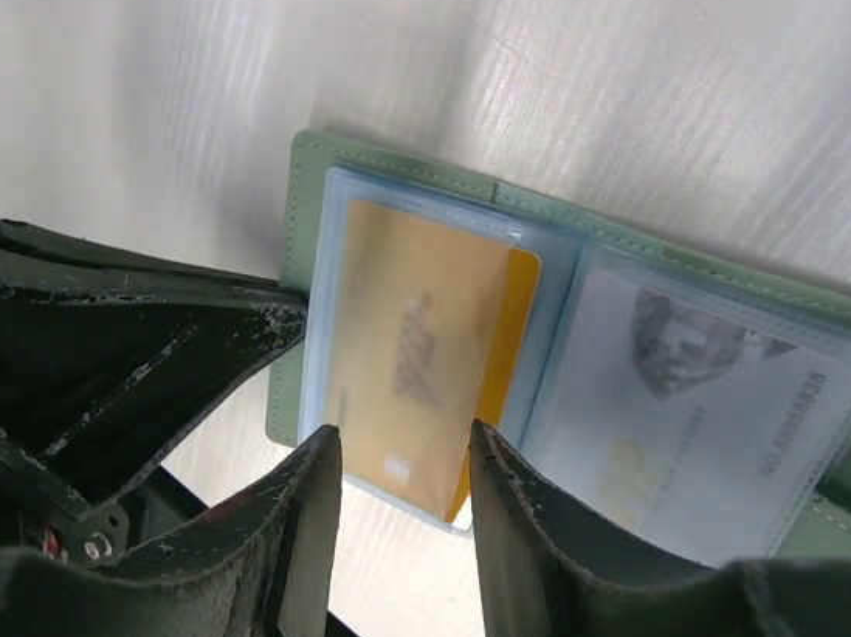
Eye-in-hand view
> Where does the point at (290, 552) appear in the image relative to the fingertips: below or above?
below
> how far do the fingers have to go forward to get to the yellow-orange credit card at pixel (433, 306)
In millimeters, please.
34 mm
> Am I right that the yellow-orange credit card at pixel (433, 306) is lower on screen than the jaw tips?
no
